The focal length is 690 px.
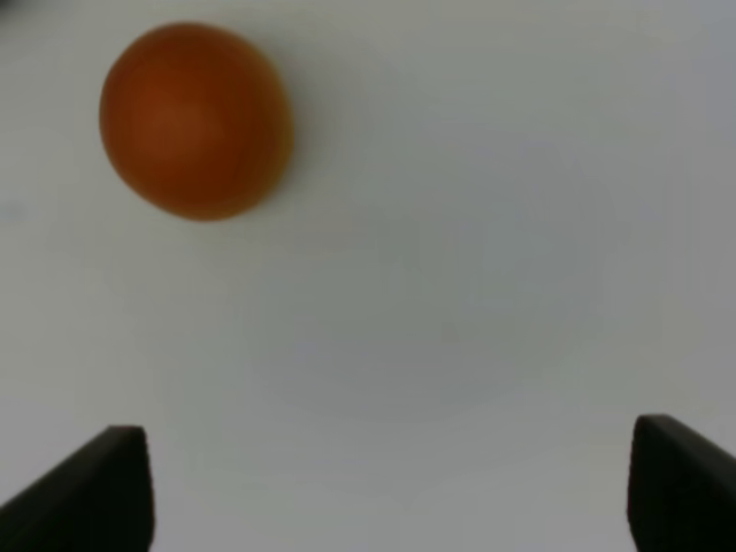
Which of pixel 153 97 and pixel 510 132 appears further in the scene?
pixel 510 132

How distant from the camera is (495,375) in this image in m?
0.280

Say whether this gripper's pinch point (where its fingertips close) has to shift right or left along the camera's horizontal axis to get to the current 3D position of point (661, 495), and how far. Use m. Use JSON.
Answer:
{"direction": "right", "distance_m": 0.041}

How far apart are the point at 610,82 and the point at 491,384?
0.131m

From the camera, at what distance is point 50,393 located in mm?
278

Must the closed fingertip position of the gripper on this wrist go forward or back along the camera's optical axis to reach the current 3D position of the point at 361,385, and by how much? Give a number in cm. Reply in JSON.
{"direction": "forward", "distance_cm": 16.0}

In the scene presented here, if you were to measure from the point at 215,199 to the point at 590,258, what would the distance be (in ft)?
0.491

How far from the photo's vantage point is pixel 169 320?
278 millimetres

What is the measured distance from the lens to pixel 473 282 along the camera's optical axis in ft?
0.919

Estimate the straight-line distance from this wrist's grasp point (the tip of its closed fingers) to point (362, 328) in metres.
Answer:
0.160

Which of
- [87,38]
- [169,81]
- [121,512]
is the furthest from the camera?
[87,38]

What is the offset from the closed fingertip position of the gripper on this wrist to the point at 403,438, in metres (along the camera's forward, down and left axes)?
(0.160, 0.033, -0.010)

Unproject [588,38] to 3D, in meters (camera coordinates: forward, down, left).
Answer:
(0.282, -0.097, -0.089)

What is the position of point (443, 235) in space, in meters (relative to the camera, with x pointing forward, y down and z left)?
(0.280, -0.018, -0.031)

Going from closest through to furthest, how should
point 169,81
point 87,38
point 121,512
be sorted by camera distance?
point 121,512 → point 169,81 → point 87,38

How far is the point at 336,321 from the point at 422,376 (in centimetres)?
4.1

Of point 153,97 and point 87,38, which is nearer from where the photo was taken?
point 153,97

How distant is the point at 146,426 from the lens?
0.914 ft

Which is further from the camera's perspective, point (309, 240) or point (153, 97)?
point (309, 240)

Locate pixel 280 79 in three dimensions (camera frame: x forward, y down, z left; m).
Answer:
(0.275, -0.079, 0.035)

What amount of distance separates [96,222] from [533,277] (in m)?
0.176

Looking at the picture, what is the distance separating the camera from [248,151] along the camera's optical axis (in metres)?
0.233

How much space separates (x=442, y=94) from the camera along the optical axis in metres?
0.281

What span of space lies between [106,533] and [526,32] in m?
0.247

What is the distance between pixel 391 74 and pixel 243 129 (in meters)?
0.078

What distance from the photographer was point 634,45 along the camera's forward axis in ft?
0.925

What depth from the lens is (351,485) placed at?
28.0cm
